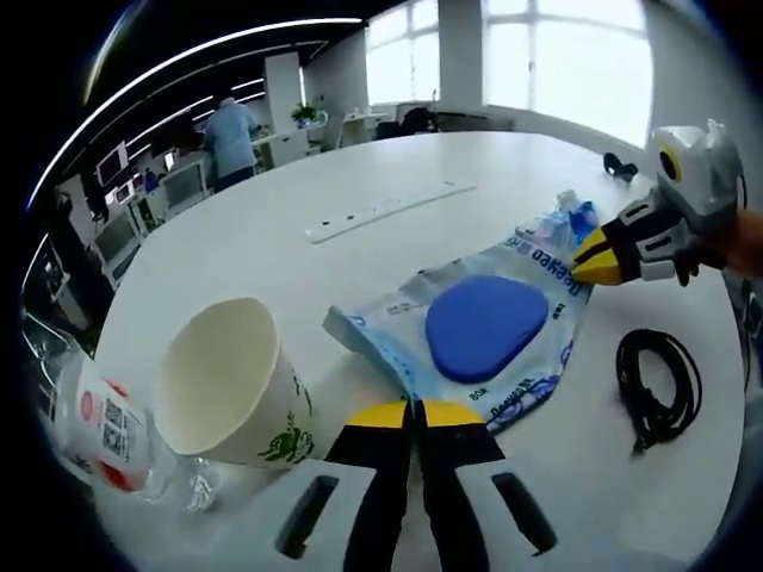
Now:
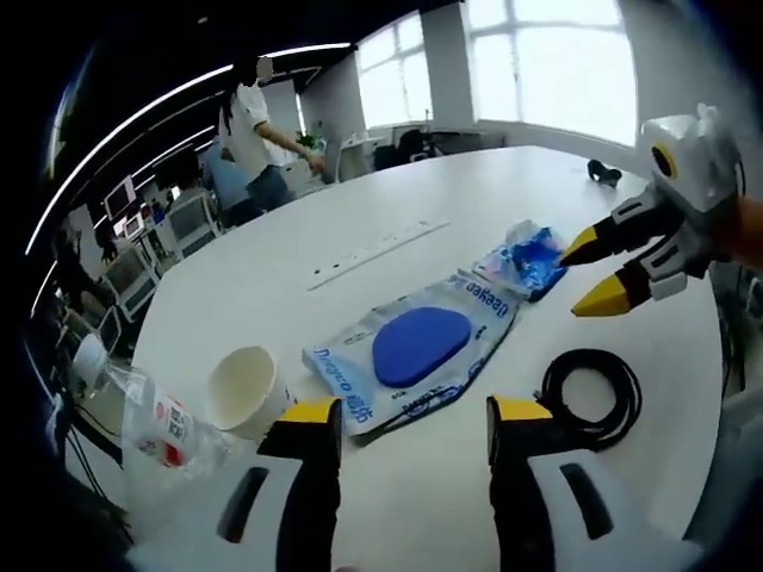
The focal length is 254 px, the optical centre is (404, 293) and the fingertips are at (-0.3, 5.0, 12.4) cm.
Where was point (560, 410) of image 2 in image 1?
[643, 394]
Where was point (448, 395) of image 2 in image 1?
[542, 390]
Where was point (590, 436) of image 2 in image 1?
[665, 424]
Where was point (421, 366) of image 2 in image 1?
[501, 353]
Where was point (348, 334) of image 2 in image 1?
[392, 301]
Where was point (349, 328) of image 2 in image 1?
[390, 294]
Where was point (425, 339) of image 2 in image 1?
[498, 316]
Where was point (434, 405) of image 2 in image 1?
[529, 405]
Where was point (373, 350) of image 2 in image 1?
[427, 329]
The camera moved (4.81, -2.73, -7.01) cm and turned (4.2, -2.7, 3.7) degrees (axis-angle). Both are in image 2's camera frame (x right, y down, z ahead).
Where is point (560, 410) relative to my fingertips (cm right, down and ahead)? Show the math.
In image 1: (643, 394)
Lens distortion: too large to triangulate
Estimated depth ≈ 16.2 cm
Right of the camera ≈ 12.8 cm
Down from the camera ≈ 9.5 cm
From the fingertips = (right, down, depth) - fingertips = (12.8, 9.5, 16.2) - (-0.3, 5.0, 12.4) = (13.1, 4.5, 3.8) cm
Would closing now pinch that exact spot? no
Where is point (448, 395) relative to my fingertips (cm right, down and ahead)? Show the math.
In image 1: (542, 390)
Lens distortion: too large to triangulate
Estimated depth ≈ 20.2 cm
Right of the camera ≈ 3.8 cm
Down from the camera ≈ 8.6 cm
From the fingertips = (right, down, depth) - fingertips = (3.8, 8.6, 20.2) - (-0.3, 5.0, 12.4) = (4.1, 3.6, 7.8) cm
Would closing now pinch that exact spot? no
